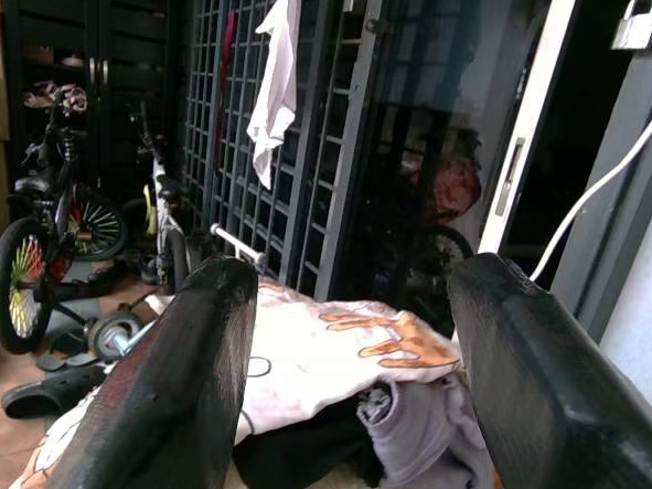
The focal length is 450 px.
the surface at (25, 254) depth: 53.4 inches
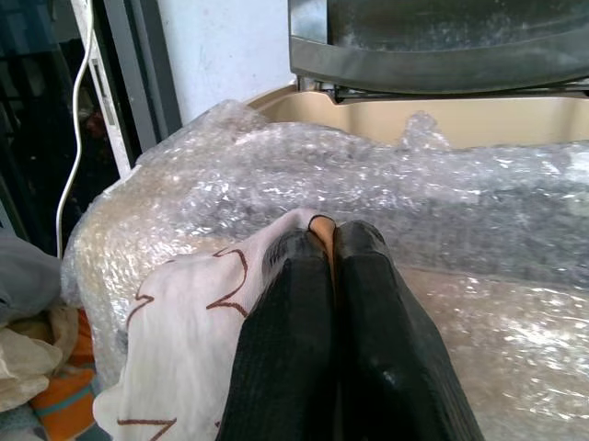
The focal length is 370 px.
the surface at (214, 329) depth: 3.9 inches
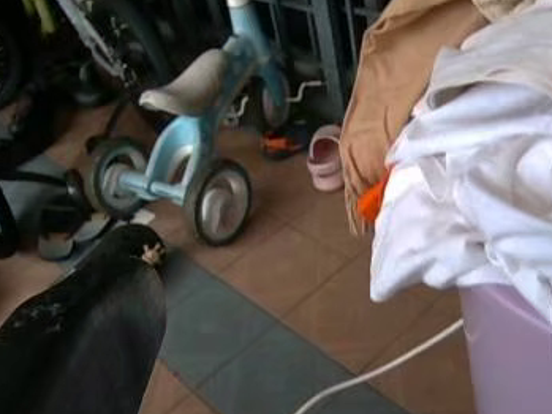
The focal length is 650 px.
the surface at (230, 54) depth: 51.1 inches
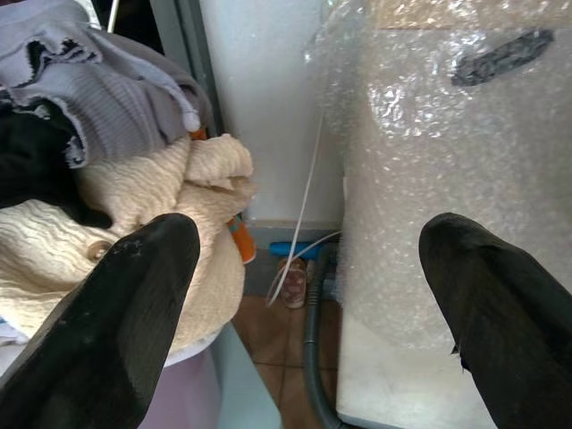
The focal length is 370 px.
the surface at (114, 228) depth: 7.9 inches
